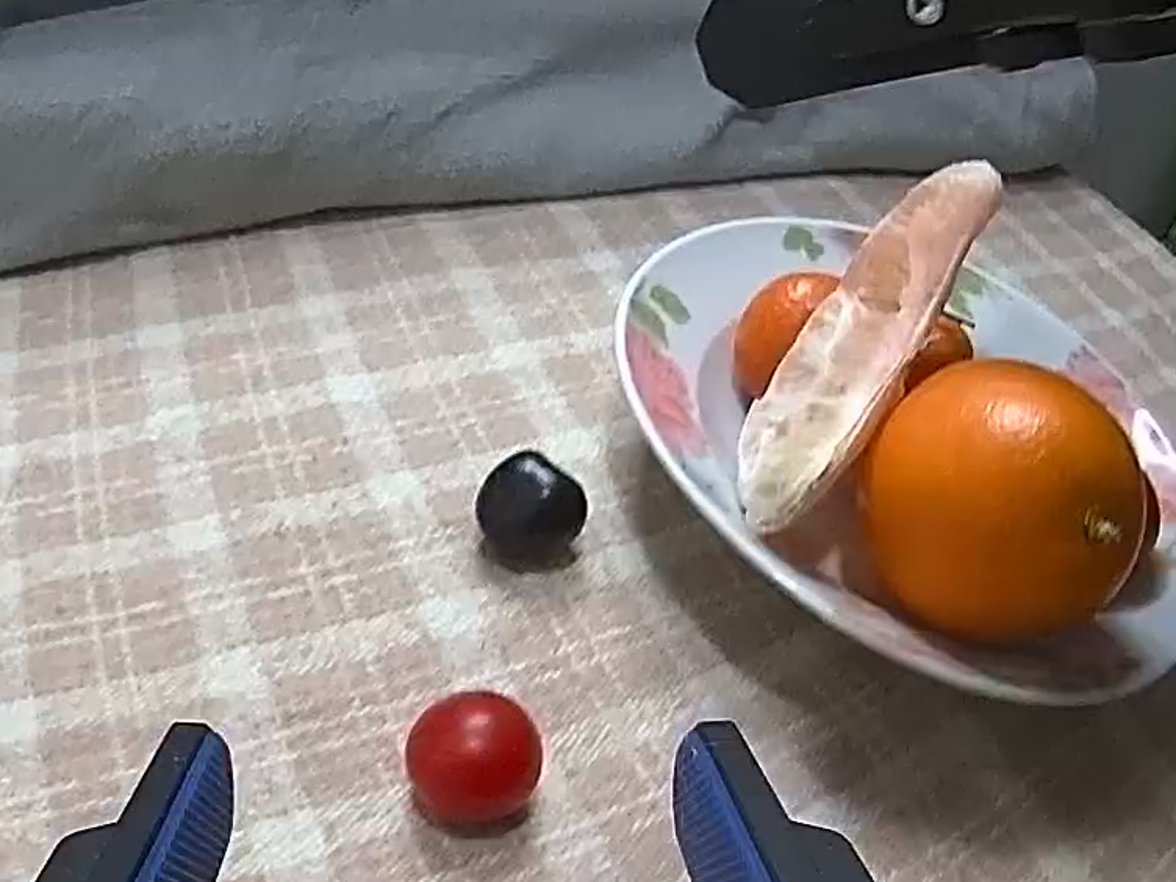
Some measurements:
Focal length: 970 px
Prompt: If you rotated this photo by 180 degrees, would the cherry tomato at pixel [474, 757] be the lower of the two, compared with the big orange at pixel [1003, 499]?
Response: no

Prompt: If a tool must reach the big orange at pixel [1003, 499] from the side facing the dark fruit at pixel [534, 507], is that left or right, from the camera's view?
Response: left

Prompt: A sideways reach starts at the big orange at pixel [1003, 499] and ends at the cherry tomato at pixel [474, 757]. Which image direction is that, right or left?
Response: left

